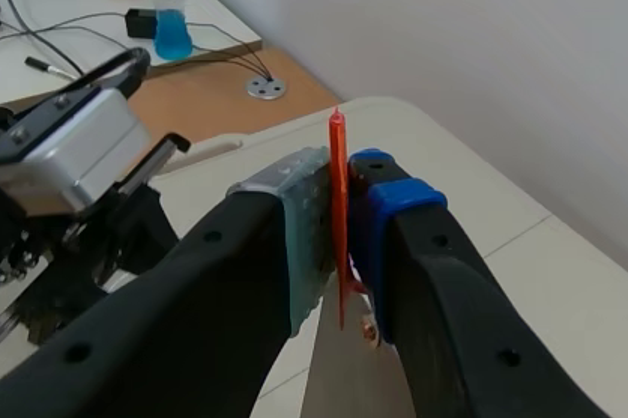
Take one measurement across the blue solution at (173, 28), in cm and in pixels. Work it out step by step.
Real size ≈ 9.1 cm
Edge pixels: (173, 9), (173, 59)
Apparent size = 59 − 9 = 50 px
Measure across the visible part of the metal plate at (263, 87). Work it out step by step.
Real size ≈ 7.2 cm
Edge pixels: (246, 86), (285, 90)
Apparent size = √((285 − 246)² + (90 − 86)²) = 39 px
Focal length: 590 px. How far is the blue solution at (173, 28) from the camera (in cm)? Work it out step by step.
Depth = focal length × real size / apparent size = 590 × 9.1 / 50 = 107.4 cm
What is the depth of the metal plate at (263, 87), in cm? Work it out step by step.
Depth = focal length × real size / apparent size = 590 × 7.2 / 39 = 108.9 cm
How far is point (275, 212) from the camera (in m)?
0.101
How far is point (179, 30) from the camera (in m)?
1.100
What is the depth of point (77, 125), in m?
0.201
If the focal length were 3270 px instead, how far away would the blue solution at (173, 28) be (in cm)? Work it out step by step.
Depth = focal length × real size / apparent size = 3270 × 9.1 / 50 = 595.1 cm
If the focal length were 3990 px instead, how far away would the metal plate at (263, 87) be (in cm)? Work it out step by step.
Depth = focal length × real size / apparent size = 3990 × 7.2 / 39 = 736.6 cm
